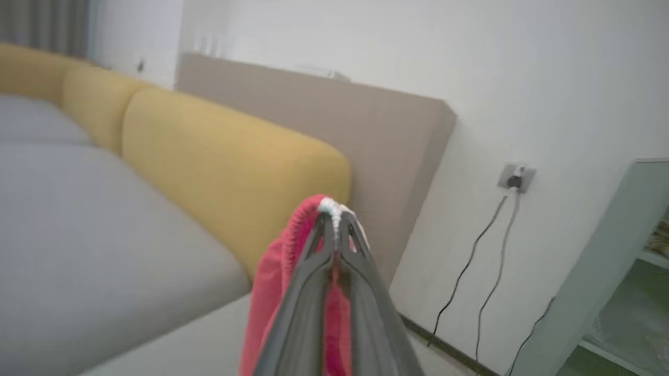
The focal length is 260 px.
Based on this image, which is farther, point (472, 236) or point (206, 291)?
point (472, 236)

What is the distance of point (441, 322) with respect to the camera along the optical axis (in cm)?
104.8

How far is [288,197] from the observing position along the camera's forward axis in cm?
67.1

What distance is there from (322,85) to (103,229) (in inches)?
30.50

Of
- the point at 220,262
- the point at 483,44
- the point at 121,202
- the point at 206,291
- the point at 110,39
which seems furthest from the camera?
the point at 110,39

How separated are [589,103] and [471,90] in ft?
1.120

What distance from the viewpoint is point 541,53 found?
30.59 inches

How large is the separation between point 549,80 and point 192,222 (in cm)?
120.8

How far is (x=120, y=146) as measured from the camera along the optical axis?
113.1 centimetres

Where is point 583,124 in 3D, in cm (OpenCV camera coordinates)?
(76.0, -23.1, 74.5)

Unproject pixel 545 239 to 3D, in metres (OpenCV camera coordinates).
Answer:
(0.704, 0.134, 0.832)

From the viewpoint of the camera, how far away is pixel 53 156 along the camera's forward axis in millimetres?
881

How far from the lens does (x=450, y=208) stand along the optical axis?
977mm

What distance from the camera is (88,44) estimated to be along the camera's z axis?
6.755ft

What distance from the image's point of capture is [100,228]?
22.91 inches

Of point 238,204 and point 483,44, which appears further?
point 483,44

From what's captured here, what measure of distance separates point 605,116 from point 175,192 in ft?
4.552

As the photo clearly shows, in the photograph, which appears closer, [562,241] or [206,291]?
[206,291]

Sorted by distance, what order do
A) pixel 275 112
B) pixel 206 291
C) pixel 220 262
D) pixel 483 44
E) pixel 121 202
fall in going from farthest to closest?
pixel 275 112 → pixel 483 44 → pixel 121 202 → pixel 220 262 → pixel 206 291

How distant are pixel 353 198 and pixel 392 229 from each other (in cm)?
17.2

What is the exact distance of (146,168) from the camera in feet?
3.252

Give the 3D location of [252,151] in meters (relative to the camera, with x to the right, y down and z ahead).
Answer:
(-0.228, -0.132, 0.704)

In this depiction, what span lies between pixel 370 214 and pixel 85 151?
4.051 feet
